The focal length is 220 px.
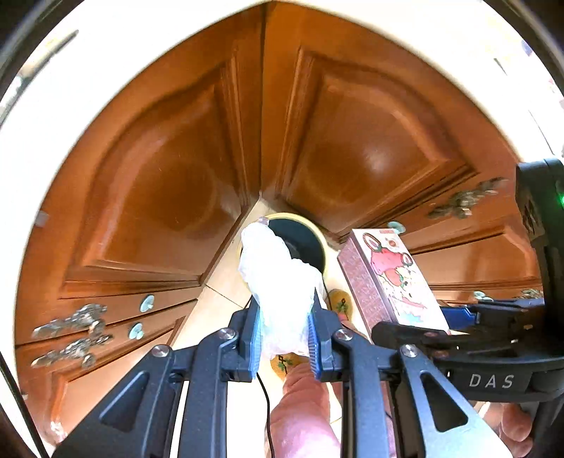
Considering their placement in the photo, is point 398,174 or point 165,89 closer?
point 165,89

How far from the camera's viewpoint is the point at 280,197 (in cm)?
65.2

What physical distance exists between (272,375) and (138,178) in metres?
0.760

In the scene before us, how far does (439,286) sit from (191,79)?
73.4cm

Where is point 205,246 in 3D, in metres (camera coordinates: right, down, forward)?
(-0.182, 0.020, 0.503)

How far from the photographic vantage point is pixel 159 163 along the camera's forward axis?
0.615 feet

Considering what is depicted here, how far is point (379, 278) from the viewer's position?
14.1 centimetres

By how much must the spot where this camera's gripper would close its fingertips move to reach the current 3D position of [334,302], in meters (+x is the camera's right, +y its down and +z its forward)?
(0.192, 0.197, 0.611)

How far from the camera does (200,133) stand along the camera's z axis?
8.84 inches

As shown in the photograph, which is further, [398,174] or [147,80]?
[398,174]

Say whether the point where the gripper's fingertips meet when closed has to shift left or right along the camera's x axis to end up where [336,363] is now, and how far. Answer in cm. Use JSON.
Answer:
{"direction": "right", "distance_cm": 2.0}

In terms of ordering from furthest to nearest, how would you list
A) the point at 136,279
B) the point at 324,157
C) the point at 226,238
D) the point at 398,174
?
1. the point at 226,238
2. the point at 324,157
3. the point at 398,174
4. the point at 136,279

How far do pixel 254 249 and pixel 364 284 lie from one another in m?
0.090

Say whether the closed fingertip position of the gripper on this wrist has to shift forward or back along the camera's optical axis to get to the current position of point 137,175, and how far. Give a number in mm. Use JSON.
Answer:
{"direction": "forward", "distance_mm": 32}

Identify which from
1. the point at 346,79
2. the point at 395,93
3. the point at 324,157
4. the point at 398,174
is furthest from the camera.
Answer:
the point at 324,157

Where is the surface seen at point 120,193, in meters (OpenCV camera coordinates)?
(-0.142, -0.040, 0.152)

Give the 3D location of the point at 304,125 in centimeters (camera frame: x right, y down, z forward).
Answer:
(3.7, -18.0, 31.2)

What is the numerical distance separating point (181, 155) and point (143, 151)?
0.067 meters

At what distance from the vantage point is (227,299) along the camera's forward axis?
2.382 feet

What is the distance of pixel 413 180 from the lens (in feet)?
0.889

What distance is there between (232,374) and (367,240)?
142 millimetres

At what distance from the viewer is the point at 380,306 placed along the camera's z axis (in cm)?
13.5

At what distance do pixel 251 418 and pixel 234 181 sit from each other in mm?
846

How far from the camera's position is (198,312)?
0.706 m

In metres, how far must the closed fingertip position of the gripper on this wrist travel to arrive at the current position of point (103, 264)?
0.185

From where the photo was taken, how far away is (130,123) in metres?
0.118

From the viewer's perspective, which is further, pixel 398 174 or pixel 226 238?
pixel 226 238
